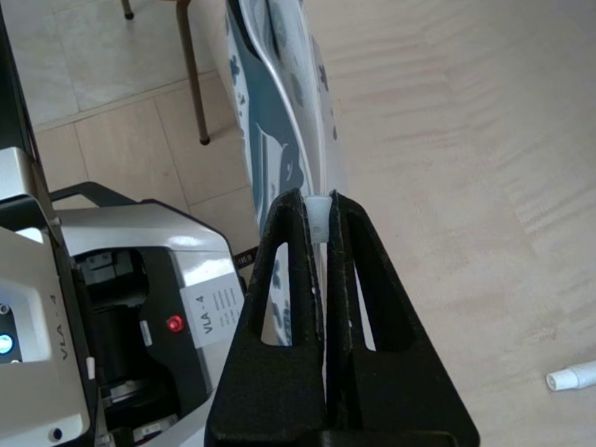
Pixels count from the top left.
Prompt: Which of the two, the point at (42, 40) or the point at (411, 99), is further from the camera?
Response: the point at (42, 40)

Prompt: Checking: how far is the point at (237, 189) from my camera right now? Roughly is fine.
Response: roughly 109 centimeters

Prompt: What's the range from the camera to the point at (201, 339)? Roughly is fine.
Response: roughly 76 centimeters

Prompt: Which has more distance from the camera: the point at (143, 133) or the point at (581, 202)?
Response: the point at (143, 133)

Prompt: From the camera, how far is the point at (44, 275)? Roughly is fine.
Response: roughly 41 centimeters

